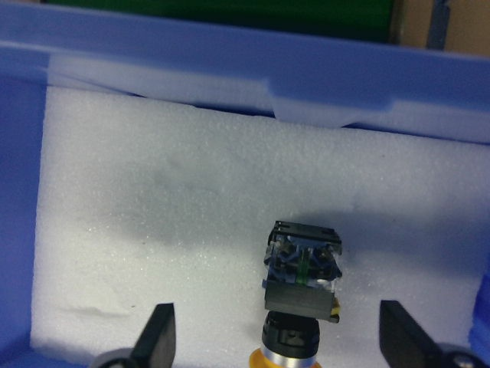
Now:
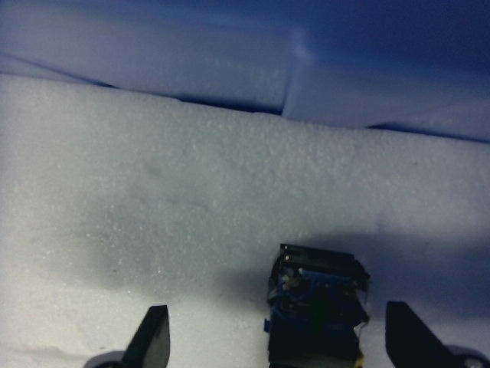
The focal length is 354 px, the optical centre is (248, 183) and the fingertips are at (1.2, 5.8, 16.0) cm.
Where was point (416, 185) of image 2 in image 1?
[383, 173]
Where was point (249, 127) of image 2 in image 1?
[250, 128]
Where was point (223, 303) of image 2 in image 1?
[230, 269]
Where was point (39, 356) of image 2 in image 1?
[82, 314]
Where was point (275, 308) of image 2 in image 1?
[270, 267]
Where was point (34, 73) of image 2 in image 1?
[79, 86]
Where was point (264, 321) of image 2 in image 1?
[262, 281]
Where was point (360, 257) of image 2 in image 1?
[339, 231]
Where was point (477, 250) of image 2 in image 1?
[434, 225]
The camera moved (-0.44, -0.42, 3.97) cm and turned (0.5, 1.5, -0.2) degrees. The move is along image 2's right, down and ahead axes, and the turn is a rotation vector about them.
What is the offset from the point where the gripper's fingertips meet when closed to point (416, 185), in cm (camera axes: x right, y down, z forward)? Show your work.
Match in image 1: (383, 173)
Lens distortion: small
With the camera's turn undone = (383, 173) rotated by (-0.5, -1.5, 0.2) degrees = (372, 177)
Disparity in x = 372 - 416 = -44 px
Pixels from centre = 372 - 248 = 124 px
Depth = (focal length * move right - pixels from centre * move ahead) / disparity = (354 * (-0.44) - 124 * 3.97) / (-44) = (-155.76 - 492.28) / (-44) = -648.04 / (-44) = 14.7 cm
Right of the camera = (x - centre x) * depth / focal length = (416 - 248) * 14.7 / 354 = 7.0 cm
Down from the camera = (y - centre y) * depth / focal length = (185 - 183) * 14.7 / 354 = 0.1 cm
Offset = (right, down, depth) - fingertips = (7.0, 0.1, 14.7) - (1.2, 5.8, 16.0) = (5.8, -5.7, -1.3) cm
Between the fingers? no
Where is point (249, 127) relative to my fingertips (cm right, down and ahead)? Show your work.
Match in image 1: (250, 128)
Lens distortion: small
With the camera's turn undone = (250, 128) rotated by (-0.5, -1.5, 0.2) degrees = (241, 131)
Disparity in x = 241 - 249 = -8 px, too small to triangulate
Depth ~ 15.4 cm
Right of the camera = (x - centre x) * depth / focal length = (249 - 248) * 15.4 / 354 = 0.0 cm
Down from the camera = (y - centre y) * depth / focal length = (127 - 183) * 15.4 / 354 = -2.4 cm
Offset = (right, down, depth) - fingertips = (0.0, -2.4, 15.4) - (1.2, 5.8, 16.0) = (-1.2, -8.2, -0.6) cm
Between the fingers? no
